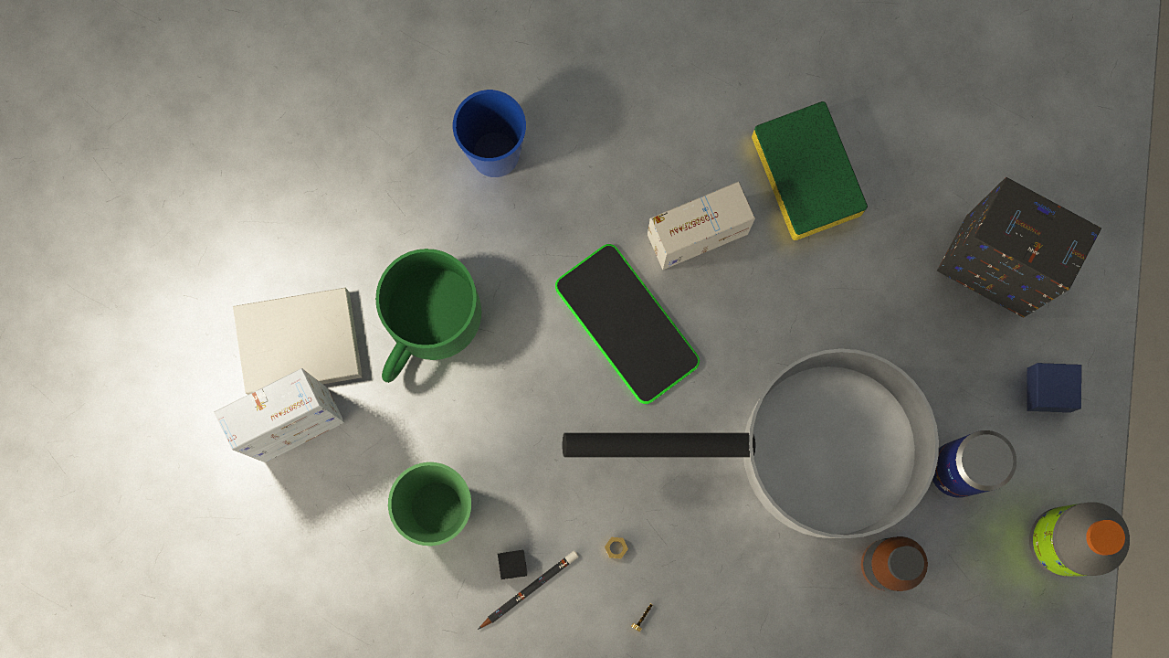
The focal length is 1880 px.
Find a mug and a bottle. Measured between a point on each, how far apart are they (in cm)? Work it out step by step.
Mug: at (426, 308), depth: about 178.9 cm
Bottle: at (1079, 539), depth: about 163.8 cm
Difference in the image plane: about 61.7 cm
Depth difference = 178.9 - 163.8 = 15.1 cm
Distance = sqrt(difference in the image plane^2 + depth difference^2) = sqrt(61.7^2 + 15.1^2) = 63.5 cm
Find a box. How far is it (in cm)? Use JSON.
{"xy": [279, 417], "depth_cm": 161.1}
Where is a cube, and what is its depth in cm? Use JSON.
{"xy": [512, 565], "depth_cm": 173.6}
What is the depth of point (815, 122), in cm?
178.1
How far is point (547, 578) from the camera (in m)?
1.752
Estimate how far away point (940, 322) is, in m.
1.792
